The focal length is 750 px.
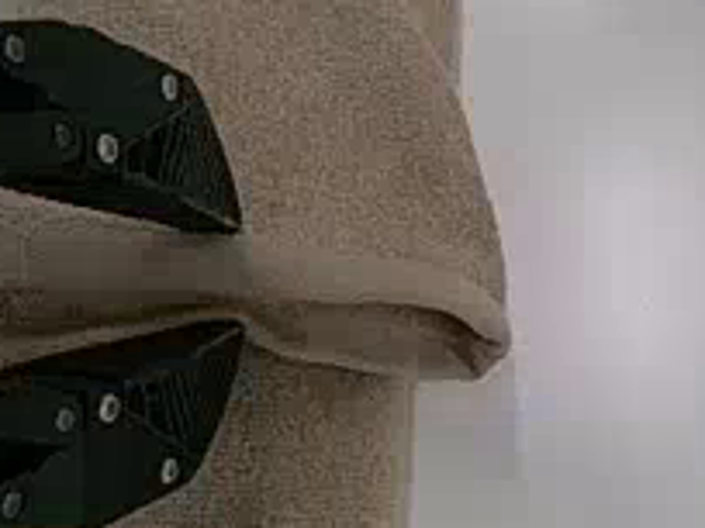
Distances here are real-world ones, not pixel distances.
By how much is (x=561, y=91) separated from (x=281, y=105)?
0.142m

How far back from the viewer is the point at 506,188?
28.7 cm

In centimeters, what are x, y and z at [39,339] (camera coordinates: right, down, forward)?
(-7.8, 2.0, 21.1)

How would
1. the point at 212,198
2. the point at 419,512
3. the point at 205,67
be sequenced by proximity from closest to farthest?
the point at 212,198 → the point at 419,512 → the point at 205,67

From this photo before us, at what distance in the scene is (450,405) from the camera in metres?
0.234

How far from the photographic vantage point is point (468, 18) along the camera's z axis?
33.3 cm

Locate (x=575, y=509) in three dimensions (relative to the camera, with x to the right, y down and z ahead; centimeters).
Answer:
(7.0, 7.7, 22.6)

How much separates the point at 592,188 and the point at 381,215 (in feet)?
0.378

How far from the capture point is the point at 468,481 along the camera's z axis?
0.222 m

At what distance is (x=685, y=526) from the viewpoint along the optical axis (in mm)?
232

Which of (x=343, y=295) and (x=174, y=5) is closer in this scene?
(x=343, y=295)

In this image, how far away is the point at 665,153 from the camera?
0.326 metres

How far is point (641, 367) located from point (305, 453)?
12.9cm

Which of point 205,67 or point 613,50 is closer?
point 205,67

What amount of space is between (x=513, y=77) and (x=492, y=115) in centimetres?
2.9

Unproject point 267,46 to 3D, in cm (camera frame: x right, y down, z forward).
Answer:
(-2.6, -7.2, 25.8)

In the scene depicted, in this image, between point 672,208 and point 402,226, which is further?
point 672,208

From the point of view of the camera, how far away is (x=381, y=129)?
247 millimetres

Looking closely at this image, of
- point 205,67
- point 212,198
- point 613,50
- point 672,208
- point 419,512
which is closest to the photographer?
point 212,198

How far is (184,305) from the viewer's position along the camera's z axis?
21.3 centimetres

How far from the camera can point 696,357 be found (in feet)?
0.888

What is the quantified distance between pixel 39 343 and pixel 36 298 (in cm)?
1.2

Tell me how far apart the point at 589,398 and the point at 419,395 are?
0.062 metres
